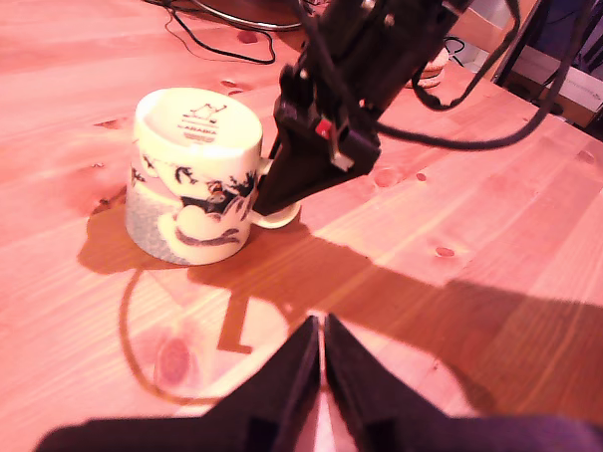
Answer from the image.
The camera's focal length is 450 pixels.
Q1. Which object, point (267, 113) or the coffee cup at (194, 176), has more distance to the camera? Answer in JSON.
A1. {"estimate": "point (267, 113)"}

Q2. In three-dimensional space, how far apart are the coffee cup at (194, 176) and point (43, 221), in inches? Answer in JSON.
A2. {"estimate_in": 4.4}

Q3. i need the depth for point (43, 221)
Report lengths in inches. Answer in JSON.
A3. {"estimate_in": 11.2}

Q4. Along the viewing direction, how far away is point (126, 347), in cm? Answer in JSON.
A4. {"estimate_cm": 23.9}

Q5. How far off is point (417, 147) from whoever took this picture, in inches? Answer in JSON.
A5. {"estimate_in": 19.5}

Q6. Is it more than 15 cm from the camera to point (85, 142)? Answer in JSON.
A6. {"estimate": true}

